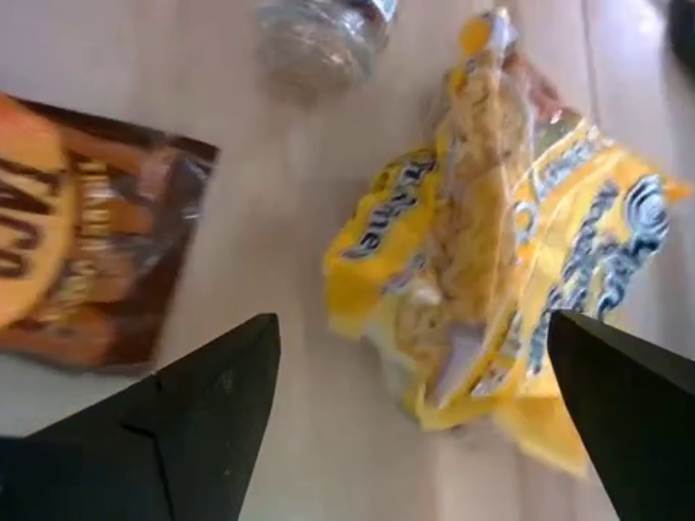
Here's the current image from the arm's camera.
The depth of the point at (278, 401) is 6.9 inches.
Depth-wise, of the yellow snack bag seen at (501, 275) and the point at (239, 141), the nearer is the yellow snack bag seen at (501, 275).
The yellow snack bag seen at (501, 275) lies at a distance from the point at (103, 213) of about 4.8 inches.
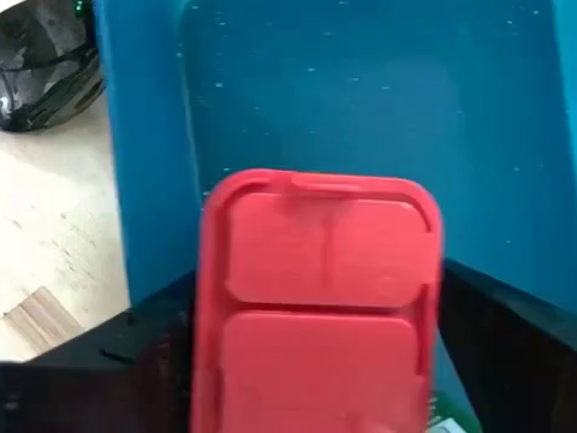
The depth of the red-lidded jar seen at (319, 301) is 2.9 inches.
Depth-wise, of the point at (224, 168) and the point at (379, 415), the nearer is the point at (379, 415).
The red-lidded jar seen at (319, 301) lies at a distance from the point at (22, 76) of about 4.9 inches.
